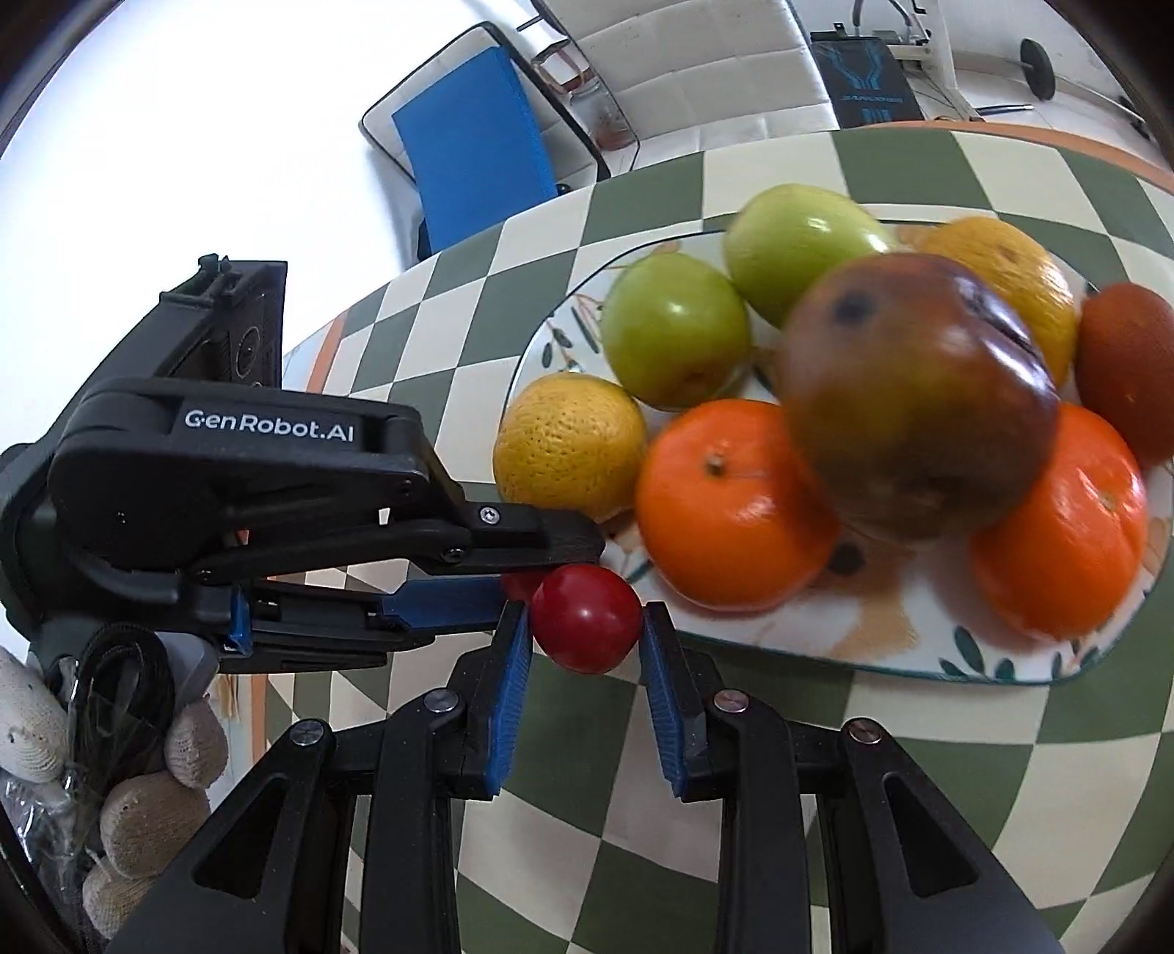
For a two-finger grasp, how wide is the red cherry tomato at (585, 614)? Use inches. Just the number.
1.2
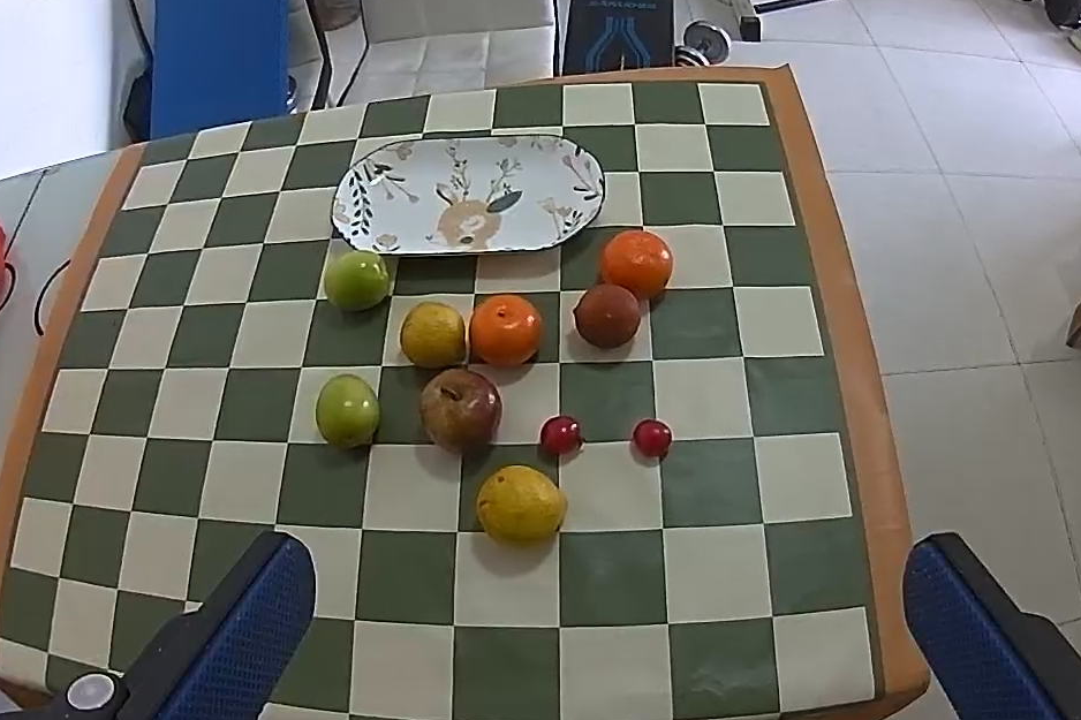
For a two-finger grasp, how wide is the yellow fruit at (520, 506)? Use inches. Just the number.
2.6
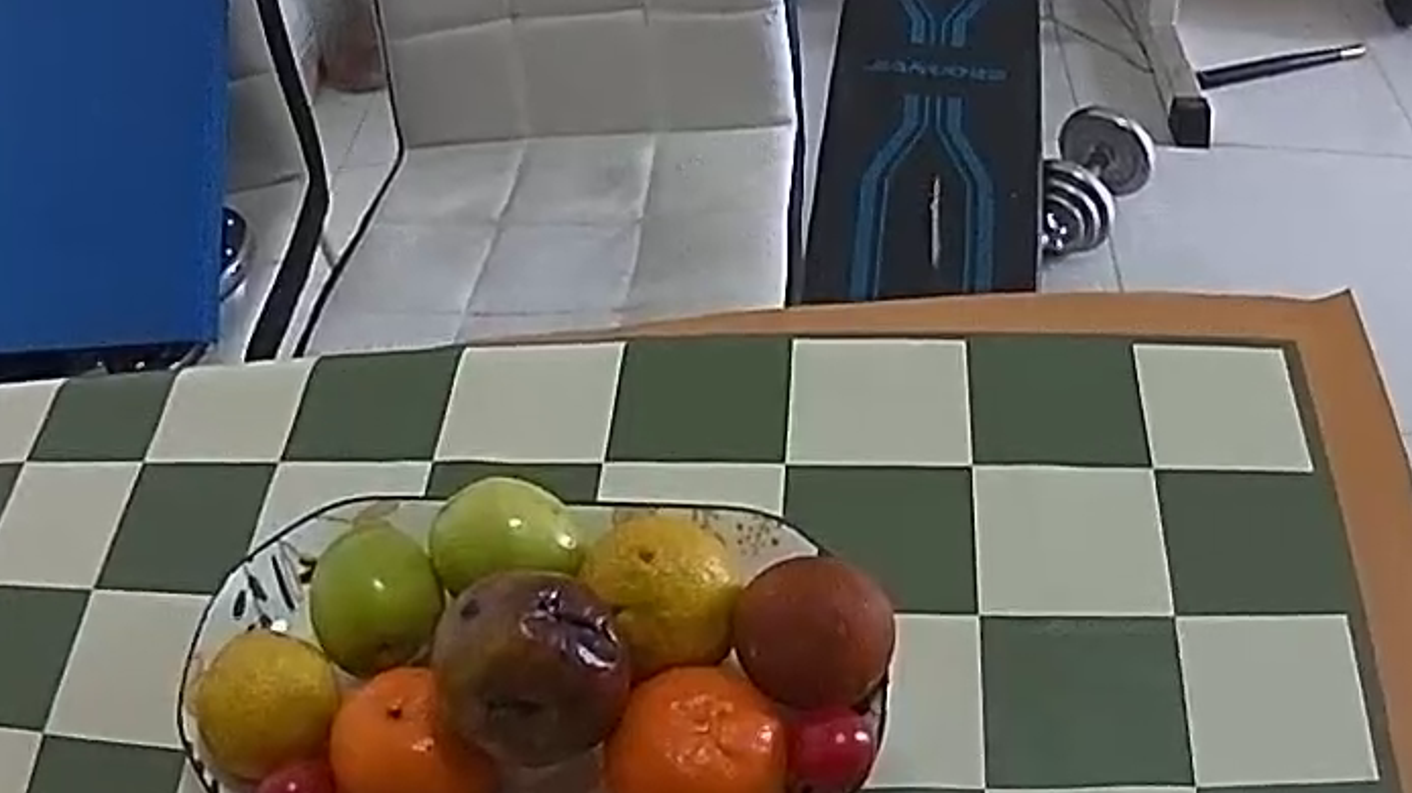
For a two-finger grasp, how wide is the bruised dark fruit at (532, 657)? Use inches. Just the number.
2.4
